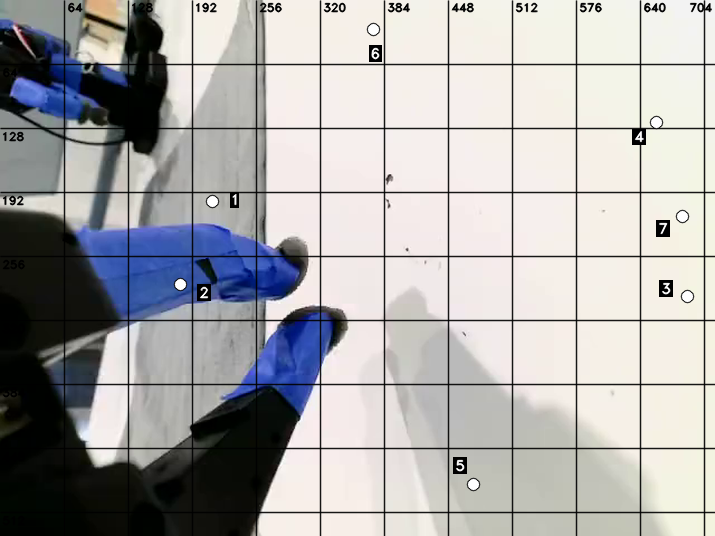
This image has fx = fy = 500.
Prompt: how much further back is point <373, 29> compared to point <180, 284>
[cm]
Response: 9.7 cm

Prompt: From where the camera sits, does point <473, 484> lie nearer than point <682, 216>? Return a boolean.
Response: false

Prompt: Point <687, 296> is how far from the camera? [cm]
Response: 8.7 cm

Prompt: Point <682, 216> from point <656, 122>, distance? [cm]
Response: 1.9 cm

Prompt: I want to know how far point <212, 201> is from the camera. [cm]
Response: 34.9 cm

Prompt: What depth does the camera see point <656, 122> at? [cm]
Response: 9.5 cm

